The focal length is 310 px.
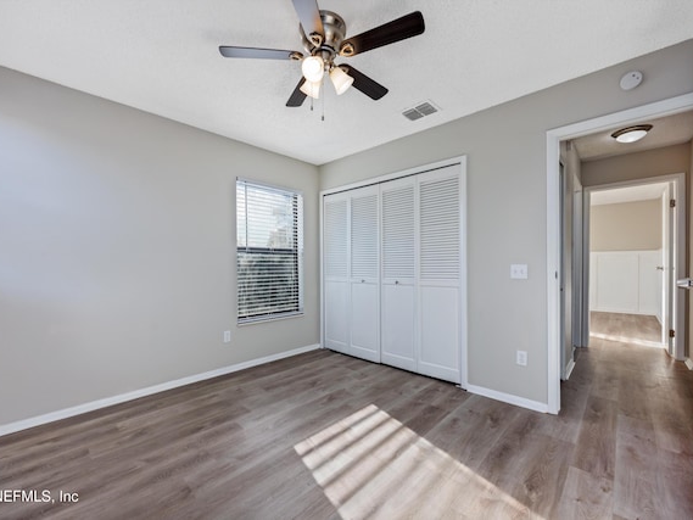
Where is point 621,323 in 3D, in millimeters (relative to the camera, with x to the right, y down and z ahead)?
(4933, 1135, 5809)

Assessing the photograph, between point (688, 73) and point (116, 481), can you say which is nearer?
point (116, 481)

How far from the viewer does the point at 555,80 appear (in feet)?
8.03

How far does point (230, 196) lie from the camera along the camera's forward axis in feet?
11.1

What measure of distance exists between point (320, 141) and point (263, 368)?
8.74 feet

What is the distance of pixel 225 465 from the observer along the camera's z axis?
182 centimetres

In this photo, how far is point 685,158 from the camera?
3.69 metres

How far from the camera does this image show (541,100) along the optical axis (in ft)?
8.42

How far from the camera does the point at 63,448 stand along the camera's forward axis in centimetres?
195

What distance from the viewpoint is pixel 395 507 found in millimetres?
1544

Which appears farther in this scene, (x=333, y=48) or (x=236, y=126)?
(x=236, y=126)

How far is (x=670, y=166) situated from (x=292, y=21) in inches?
179

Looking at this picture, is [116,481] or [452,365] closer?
[116,481]

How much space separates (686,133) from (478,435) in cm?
381

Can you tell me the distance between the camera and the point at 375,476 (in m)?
1.76

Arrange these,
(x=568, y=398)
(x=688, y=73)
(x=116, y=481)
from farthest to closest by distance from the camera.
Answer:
(x=568, y=398) > (x=688, y=73) > (x=116, y=481)

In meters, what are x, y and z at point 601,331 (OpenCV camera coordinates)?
(4.13, 1.17, 5.25)

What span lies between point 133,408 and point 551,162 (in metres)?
3.92

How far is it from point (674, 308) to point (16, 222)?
662 centimetres

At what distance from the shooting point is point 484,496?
1.63 m

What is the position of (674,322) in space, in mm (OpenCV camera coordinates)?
(3930, 745, 3915)

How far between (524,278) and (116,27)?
132 inches

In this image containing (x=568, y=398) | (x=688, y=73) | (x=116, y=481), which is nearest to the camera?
(x=116, y=481)
